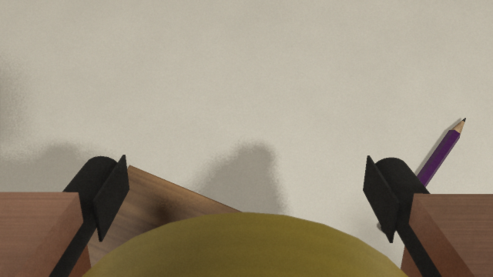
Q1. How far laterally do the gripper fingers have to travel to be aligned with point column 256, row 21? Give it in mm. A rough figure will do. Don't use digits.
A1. Six millimetres right

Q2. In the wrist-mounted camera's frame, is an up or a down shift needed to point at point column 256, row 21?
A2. Up

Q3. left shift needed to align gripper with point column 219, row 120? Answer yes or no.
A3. Yes

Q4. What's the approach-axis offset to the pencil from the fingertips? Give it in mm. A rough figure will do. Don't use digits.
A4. Ninety-six millimetres

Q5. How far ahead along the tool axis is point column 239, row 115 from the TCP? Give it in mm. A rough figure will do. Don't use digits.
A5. One hundred fourteen millimetres

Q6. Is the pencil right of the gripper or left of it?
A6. Right

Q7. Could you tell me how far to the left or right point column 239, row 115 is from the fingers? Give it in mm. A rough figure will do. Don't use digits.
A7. Five millimetres left

